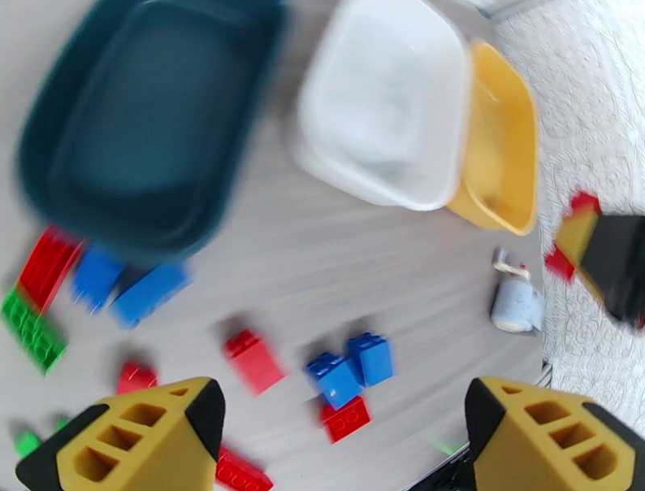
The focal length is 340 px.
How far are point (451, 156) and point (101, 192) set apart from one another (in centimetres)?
31.5

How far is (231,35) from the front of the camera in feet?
0.878

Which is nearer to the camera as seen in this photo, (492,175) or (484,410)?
(484,410)

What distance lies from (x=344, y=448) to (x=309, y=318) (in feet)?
0.514

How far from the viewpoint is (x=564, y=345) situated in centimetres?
53.4

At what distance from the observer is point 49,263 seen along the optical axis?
19.3cm

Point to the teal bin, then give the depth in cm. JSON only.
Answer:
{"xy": [145, 128], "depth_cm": 23.6}

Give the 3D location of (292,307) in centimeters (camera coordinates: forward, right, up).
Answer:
(29.7, -2.7, -5.4)

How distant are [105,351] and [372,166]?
1.000ft

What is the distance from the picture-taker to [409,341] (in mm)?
361

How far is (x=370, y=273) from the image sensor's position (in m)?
0.339

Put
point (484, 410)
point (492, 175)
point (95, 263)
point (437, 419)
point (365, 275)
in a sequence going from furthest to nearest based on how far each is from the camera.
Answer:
point (492, 175), point (437, 419), point (365, 275), point (95, 263), point (484, 410)

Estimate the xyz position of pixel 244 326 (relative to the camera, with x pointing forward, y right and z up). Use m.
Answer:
(0.274, -0.066, -0.067)

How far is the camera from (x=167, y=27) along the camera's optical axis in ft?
0.784

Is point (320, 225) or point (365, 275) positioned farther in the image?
point (365, 275)

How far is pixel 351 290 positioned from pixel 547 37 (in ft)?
1.944

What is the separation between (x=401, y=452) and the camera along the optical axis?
0.355 meters

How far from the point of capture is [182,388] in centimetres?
8.0
